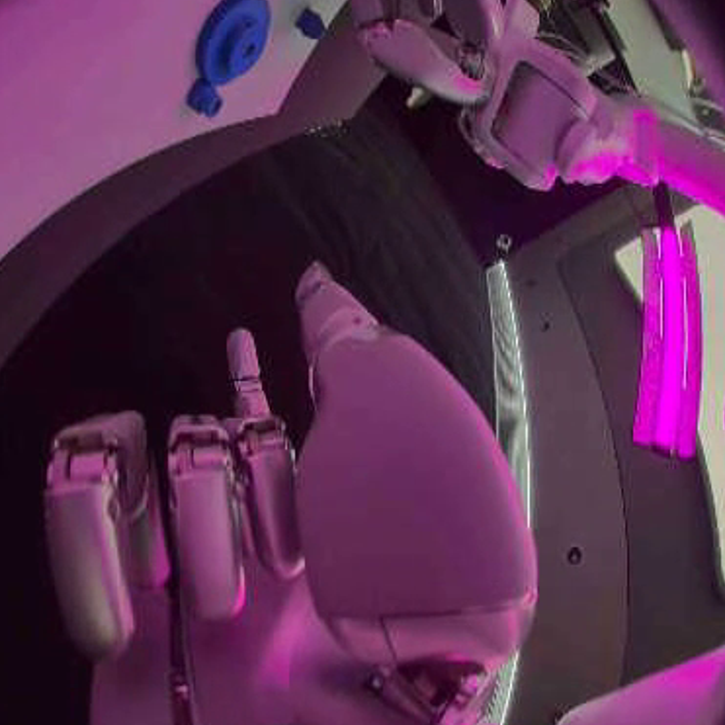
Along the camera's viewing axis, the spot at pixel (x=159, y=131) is 12.1 centimeters out.
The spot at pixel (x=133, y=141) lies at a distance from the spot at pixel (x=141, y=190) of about 5.6 centimeters.
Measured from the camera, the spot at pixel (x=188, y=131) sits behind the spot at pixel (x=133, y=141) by 4.5 centimeters.
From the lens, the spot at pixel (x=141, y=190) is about 14.8 centimeters away.
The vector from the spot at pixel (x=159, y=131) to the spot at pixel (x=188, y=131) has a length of 3.5 centimeters.
